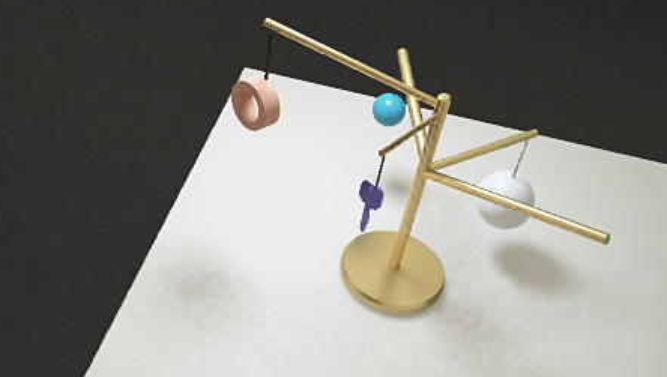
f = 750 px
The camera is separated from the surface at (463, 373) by 76 cm.
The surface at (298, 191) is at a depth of 93 cm.
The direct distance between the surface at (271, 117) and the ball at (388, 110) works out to 19 cm.
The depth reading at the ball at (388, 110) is 86 cm.
